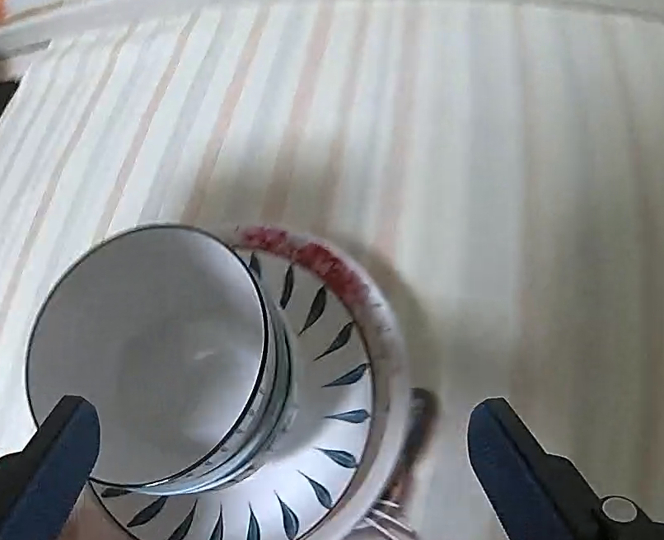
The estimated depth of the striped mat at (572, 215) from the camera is 30 cm.
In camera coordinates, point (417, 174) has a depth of 33 cm.
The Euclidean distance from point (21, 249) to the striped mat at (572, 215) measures 43 cm.
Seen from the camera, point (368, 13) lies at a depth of 41 cm.
